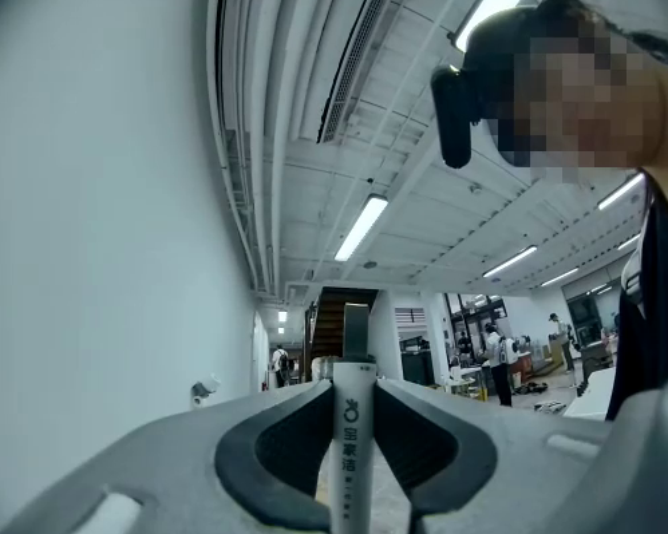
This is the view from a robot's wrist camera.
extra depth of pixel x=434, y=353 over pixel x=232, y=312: 1.1m
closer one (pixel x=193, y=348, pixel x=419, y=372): pixel x=193, y=348
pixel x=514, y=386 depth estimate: 3.2m
